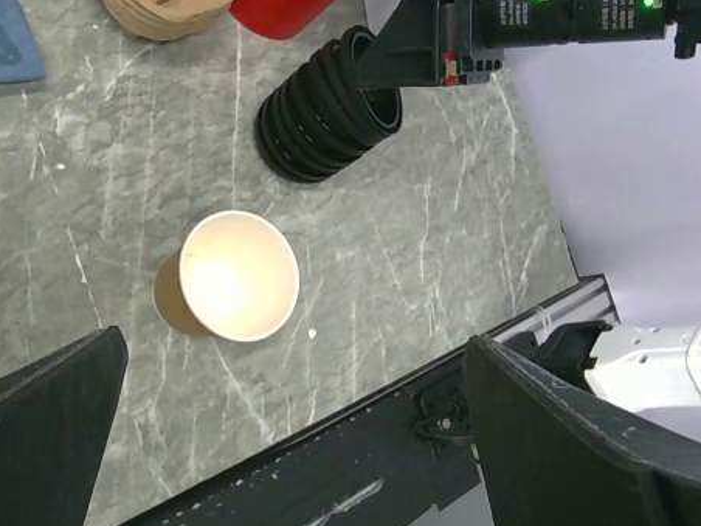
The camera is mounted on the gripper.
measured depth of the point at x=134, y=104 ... 0.473 meters.
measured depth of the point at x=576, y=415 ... 0.095 meters.
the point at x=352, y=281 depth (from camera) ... 0.575 meters.
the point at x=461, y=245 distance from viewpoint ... 0.679 meters.
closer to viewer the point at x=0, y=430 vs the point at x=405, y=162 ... The point at x=0, y=430.
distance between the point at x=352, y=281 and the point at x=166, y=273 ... 0.207 meters.
